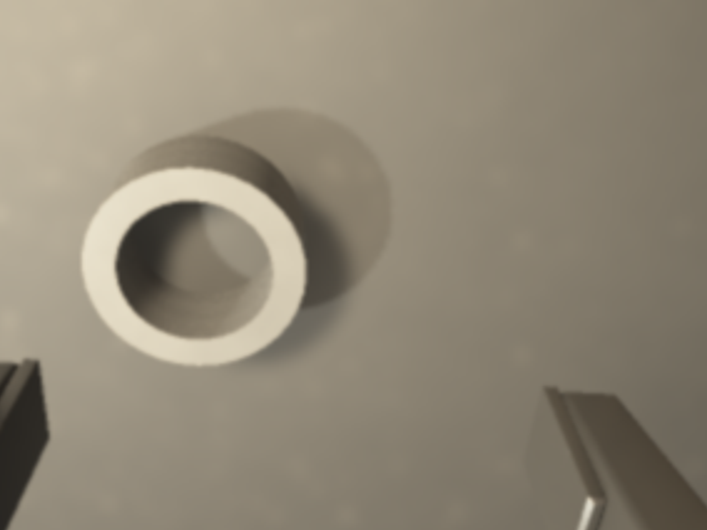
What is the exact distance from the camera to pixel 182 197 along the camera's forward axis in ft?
1.14

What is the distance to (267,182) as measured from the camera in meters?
0.36

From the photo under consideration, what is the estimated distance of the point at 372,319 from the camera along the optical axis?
441 mm

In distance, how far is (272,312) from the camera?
378 millimetres

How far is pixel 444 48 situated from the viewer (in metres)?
0.37

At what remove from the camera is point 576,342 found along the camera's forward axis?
45.7 centimetres

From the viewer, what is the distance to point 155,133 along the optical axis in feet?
1.25

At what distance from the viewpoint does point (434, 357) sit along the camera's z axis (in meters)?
0.46

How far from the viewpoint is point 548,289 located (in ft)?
1.44
